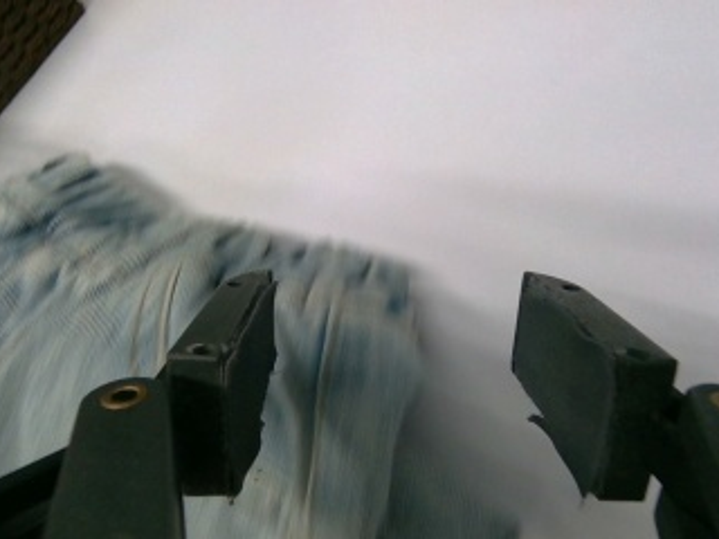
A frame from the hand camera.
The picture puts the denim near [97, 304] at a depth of 214 mm.
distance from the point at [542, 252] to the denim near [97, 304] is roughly 187 mm
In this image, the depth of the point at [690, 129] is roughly 165 mm.
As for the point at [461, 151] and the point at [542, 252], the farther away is the point at [461, 151].
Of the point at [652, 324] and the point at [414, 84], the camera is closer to the point at [652, 324].
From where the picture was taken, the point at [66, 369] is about 205 mm away.
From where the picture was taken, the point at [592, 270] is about 156 mm away.
